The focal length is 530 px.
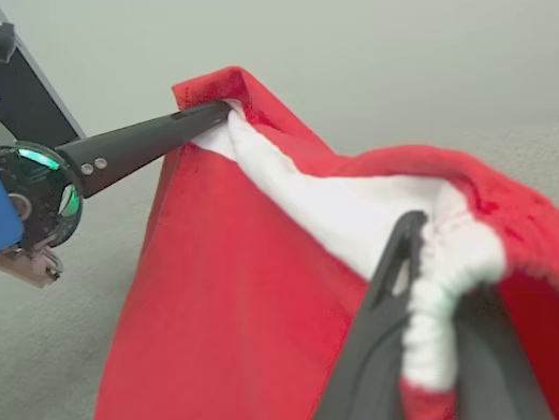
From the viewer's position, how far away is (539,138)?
1.085 ft

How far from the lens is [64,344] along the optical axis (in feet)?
1.136

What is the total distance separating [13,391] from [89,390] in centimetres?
5.6

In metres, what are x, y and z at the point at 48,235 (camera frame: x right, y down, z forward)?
(-0.096, 0.011, 0.265)

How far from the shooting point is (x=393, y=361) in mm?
67

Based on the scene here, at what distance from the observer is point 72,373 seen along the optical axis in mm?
318

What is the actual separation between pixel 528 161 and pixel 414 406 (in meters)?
0.286

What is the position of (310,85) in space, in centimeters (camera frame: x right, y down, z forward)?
(4.6, -18.7, 80.2)

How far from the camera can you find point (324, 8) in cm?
71.0

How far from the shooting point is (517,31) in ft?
1.880

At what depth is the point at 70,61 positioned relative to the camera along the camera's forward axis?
3.560 feet

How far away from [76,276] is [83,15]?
2.288 ft

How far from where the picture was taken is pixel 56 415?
294 millimetres

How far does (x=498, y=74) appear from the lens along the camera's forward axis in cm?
61.9

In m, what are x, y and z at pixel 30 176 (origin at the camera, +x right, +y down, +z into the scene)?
(-0.101, -0.015, 0.259)

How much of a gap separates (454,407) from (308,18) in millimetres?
730

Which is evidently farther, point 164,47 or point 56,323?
point 164,47

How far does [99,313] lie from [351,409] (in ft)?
1.047

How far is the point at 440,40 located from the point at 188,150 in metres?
0.450
